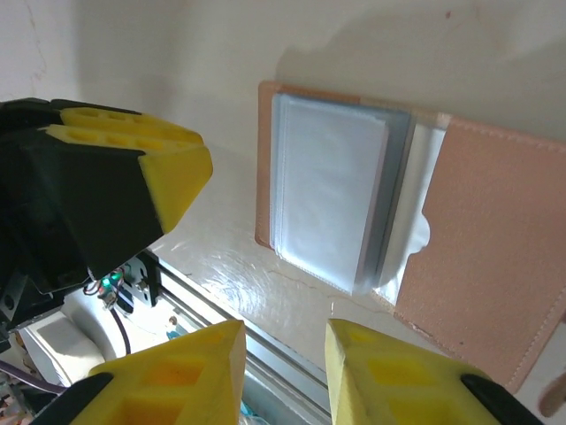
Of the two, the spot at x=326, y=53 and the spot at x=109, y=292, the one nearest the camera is the spot at x=326, y=53.
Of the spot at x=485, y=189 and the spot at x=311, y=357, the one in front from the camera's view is the spot at x=485, y=189.
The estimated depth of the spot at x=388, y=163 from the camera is 151 millimeters.
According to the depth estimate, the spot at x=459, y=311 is 165 millimeters from the camera.
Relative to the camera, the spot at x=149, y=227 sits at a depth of 141 millimeters.
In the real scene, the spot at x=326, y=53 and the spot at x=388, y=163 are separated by 60 millimeters, point to point.
